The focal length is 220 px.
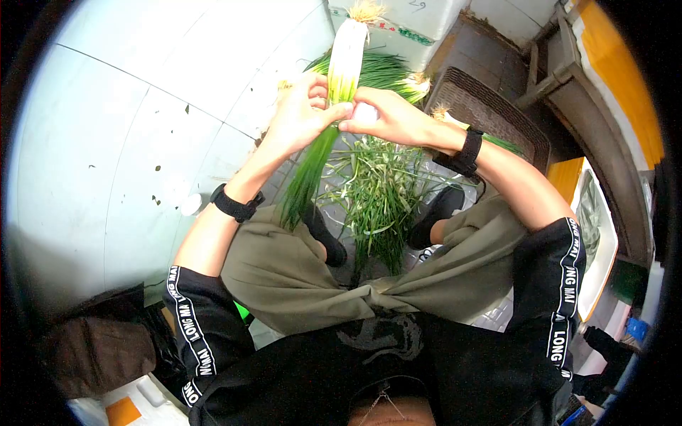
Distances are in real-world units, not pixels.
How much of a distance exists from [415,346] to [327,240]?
21.16 inches

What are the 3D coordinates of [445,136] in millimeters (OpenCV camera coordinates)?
(135, -96, 238)

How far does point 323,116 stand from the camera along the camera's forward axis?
25.7 centimetres

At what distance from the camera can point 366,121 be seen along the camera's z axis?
28.3cm

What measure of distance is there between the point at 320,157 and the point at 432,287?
0.305 m

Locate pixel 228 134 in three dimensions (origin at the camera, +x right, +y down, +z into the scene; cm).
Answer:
(-36.0, -25.7, 61.3)

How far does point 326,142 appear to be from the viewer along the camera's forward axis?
1.052 feet

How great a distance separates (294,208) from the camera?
408 millimetres

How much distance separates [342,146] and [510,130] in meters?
0.769

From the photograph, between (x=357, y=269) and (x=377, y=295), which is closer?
(x=377, y=295)

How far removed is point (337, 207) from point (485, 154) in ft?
2.066

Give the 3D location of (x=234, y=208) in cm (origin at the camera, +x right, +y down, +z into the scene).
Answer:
(-13.2, -0.5, 25.3)

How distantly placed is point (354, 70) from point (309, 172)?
179 mm

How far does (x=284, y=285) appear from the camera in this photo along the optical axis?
0.367 meters

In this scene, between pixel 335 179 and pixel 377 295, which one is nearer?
pixel 377 295

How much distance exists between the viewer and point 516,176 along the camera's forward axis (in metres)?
0.192

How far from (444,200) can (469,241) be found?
1.598ft

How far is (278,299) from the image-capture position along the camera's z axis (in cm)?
35.6

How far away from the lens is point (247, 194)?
25.4 centimetres

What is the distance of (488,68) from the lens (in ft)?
2.202
